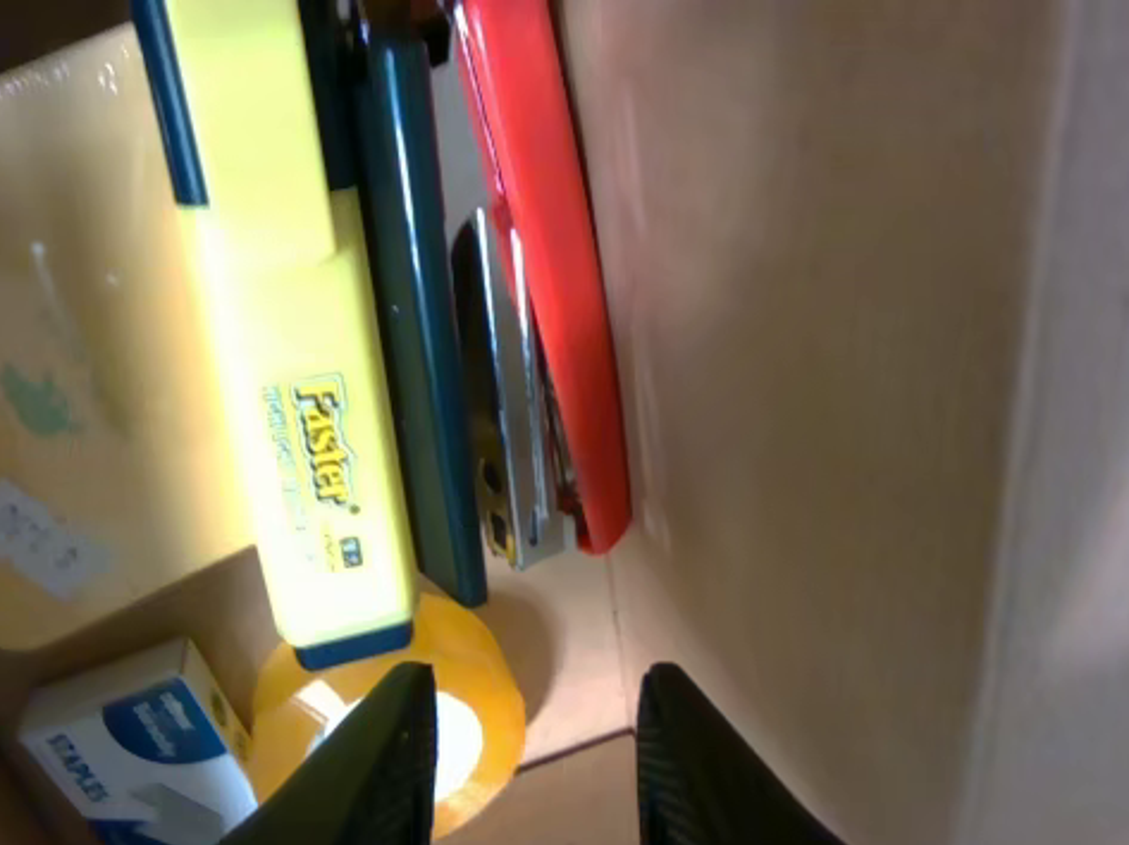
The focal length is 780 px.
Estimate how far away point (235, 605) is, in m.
0.15
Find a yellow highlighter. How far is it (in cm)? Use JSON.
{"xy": [263, 175], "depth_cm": 9.9}
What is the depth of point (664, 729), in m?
0.08
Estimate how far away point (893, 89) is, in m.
0.06
